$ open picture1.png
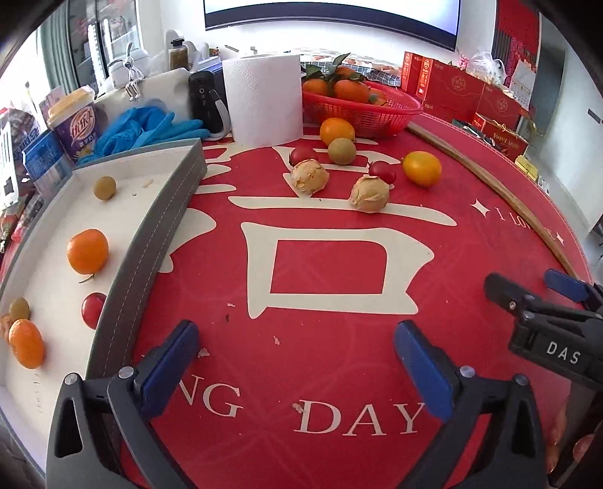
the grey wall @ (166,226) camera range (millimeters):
138
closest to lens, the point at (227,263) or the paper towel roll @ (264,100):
point at (227,263)
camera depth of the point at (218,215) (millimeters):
163
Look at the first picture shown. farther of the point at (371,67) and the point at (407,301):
point at (371,67)
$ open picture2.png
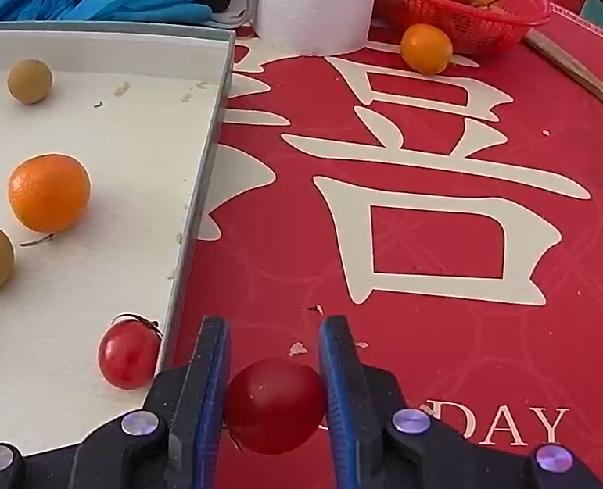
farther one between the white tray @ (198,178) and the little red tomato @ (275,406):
white tray
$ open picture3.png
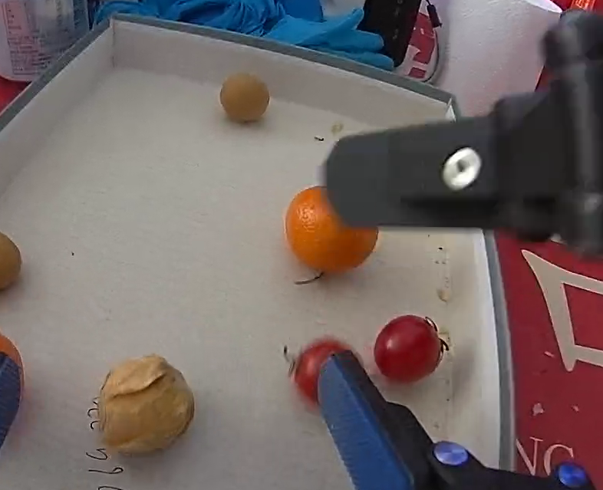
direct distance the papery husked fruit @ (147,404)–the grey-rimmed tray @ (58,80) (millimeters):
168
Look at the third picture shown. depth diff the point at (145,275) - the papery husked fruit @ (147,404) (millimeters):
54
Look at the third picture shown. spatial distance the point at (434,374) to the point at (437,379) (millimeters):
2
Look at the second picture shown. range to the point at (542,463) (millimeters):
65
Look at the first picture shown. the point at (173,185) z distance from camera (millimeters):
140
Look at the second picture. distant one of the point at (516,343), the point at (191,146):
point at (191,146)
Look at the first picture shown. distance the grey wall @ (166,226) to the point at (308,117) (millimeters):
229
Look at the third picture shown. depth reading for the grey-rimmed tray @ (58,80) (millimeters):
197
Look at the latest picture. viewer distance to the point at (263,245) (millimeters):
191
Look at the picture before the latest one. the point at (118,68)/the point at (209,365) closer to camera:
point at (209,365)
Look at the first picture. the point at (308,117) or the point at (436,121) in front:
point at (308,117)
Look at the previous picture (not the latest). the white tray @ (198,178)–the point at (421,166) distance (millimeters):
126
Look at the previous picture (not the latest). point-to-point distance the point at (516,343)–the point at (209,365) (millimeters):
147
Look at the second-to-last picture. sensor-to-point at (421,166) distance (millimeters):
247
